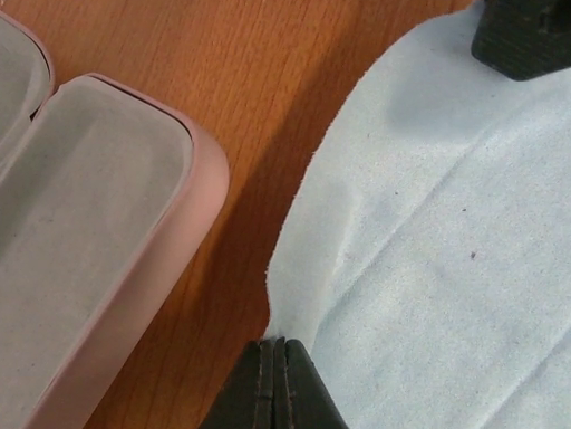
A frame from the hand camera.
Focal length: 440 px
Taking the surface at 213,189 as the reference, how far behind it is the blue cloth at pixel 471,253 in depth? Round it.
0.03m
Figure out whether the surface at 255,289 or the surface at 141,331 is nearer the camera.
The surface at 141,331
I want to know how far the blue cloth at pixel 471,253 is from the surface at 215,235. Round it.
0.07m
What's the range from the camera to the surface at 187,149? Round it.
0.09m
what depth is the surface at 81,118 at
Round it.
0.12m
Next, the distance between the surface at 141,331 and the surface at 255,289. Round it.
0.04m
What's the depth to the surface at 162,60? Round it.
0.14m
